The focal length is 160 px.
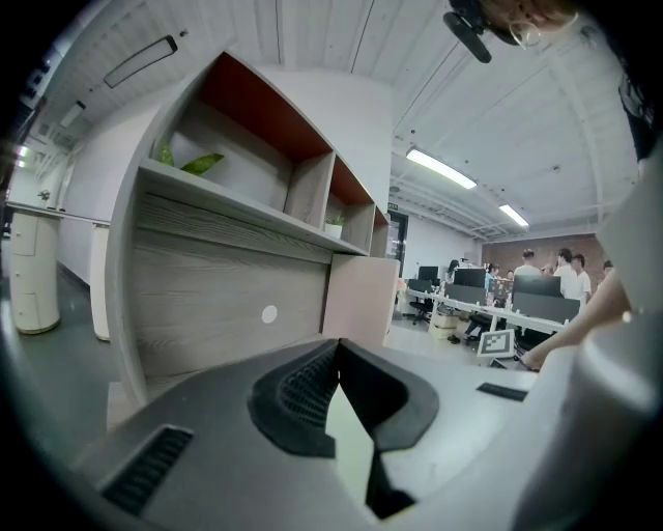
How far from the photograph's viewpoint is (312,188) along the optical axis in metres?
0.354

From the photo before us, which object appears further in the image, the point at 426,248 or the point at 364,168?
the point at 426,248

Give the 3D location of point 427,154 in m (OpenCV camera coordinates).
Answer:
(1.108, -1.300, 1.476)

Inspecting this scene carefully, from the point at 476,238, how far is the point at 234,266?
241.96 inches

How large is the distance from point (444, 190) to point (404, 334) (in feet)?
9.541

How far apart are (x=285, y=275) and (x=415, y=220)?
432.2 cm

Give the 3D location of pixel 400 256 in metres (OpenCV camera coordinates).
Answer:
(1.710, -0.164, 3.857)

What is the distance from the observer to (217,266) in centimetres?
27.1

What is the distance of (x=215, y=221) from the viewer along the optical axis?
248 mm

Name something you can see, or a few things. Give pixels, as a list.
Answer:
- green folder (350, 448)

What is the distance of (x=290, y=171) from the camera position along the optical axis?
400 millimetres

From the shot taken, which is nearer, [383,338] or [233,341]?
[233,341]

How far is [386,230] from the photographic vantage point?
81.4 cm

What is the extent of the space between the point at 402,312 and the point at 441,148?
353.9 cm

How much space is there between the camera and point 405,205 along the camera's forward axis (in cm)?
349.4

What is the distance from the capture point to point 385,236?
0.814m

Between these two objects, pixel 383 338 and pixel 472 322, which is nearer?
pixel 383 338

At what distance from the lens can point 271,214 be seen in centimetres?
22.9
